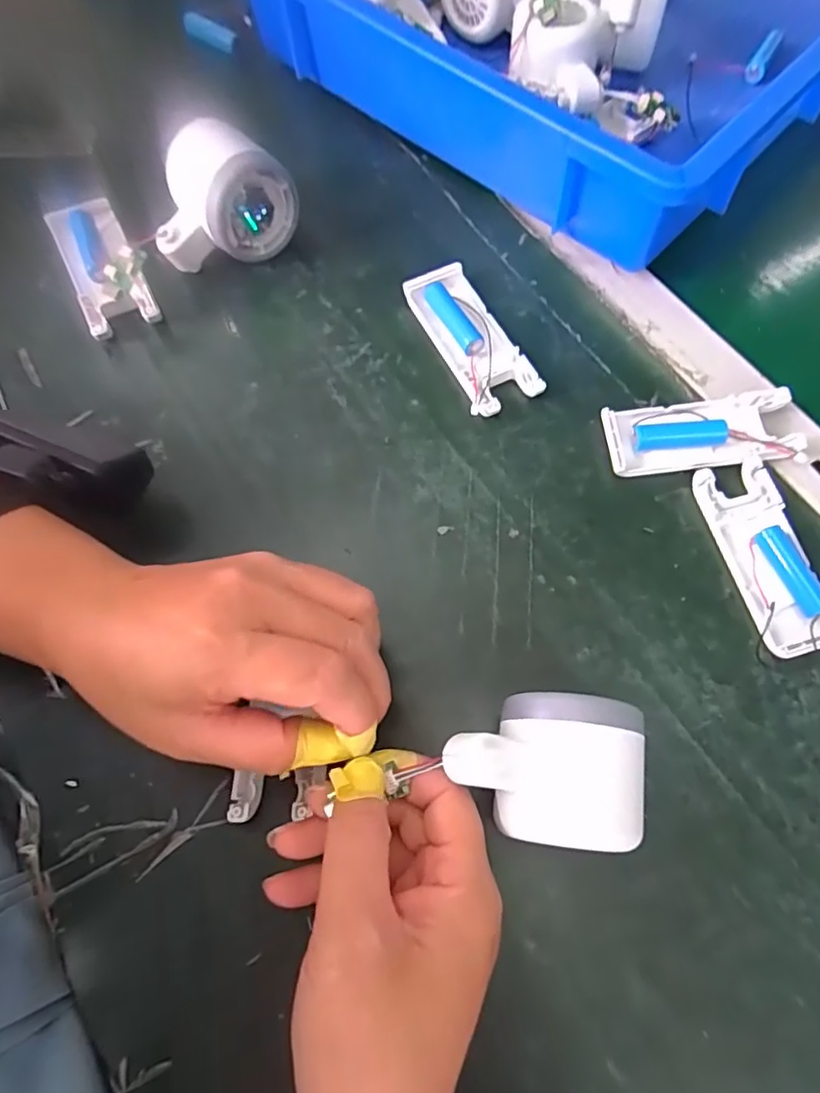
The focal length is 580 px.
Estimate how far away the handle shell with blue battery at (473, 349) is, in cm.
34.3
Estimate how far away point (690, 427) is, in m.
0.313
